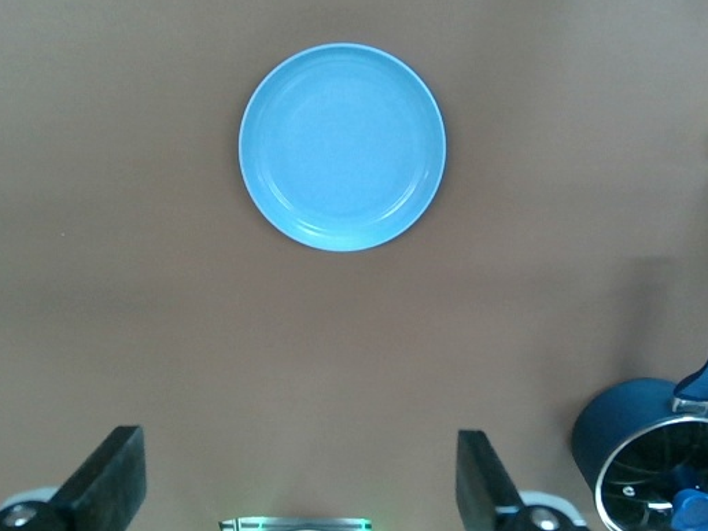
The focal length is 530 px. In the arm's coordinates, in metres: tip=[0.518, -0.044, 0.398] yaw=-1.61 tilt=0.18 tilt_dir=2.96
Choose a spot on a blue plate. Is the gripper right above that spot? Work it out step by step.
Blue plate: at (342, 131)
Where the gripper would land: (336, 195)
Gap right in the image ≈ 0.006 m
Gap up in the image ≈ 0.064 m
Image right, in the arm's axes = (cos(yaw), sin(yaw)) = (cos(-1.61), sin(-1.61)) = (-0.039, -0.999)
Image up, in the arm's axes = (-sin(yaw), cos(yaw)) = (0.999, -0.039)
Move = gap right × image right + gap up × image up = 0.006 × (-0.039, -0.999) + 0.064 × (0.999, -0.039) = (0.064, -0.008) m
New position = tip + move = (0.518, -0.044) + (0.064, -0.008) = (0.582, -0.052) m
Distance to move = √(0.064² + (-0.008)²) = 0.064 m
Lined up (within 0.02 m)? 0.064 ≥ 0.02, so no
